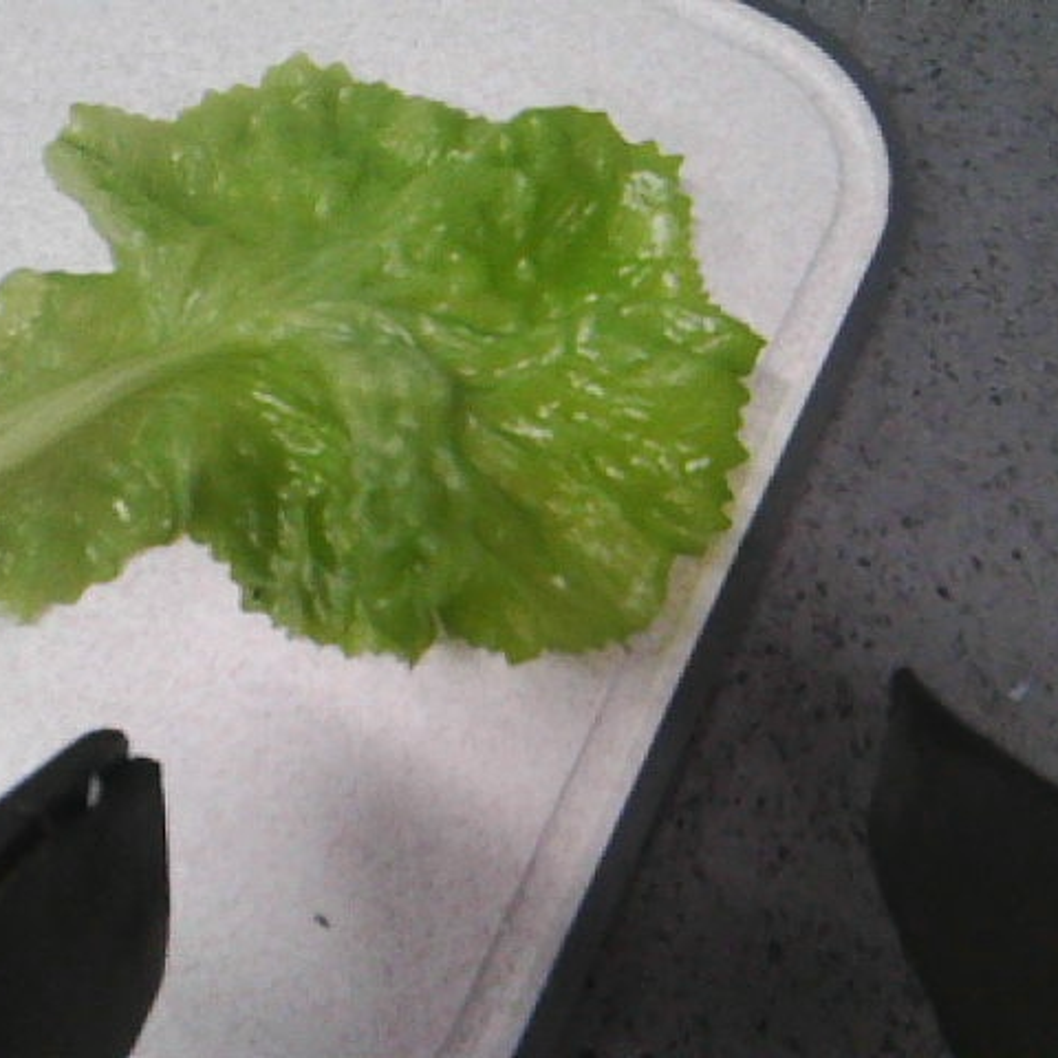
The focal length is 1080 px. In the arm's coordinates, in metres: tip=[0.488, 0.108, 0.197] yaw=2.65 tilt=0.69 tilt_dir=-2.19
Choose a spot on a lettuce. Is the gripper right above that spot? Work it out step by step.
Lettuce: at (404, 353)
Going straight down, the gripper lands at: (479, 828)
Gap right in the picture ≈ -0.013 m
Gap up in the picture ≈ 0.071 m
Picture right, in the arm's axes = (cos(yaw), sin(yaw)) = (cos(2.65), sin(2.65)) = (-0.882, 0.472)
Picture up, in the arm's axes = (-sin(yaw), cos(yaw)) = (-0.472, -0.882)
Move = gap right · picture right + gap up · picture up = -0.013 · (-0.882, 0.472) + 0.071 · (-0.472, -0.882) = (-0.022, -0.069) m
Target = tip + move = (0.488, 0.108) + (-0.022, -0.069) = (0.466, 0.039) m
Length of the move = √((-0.022)² + (-0.069)²) = 0.072 m
Lined up (within 0.02 m)? 0.072 ≥ 0.02, so no
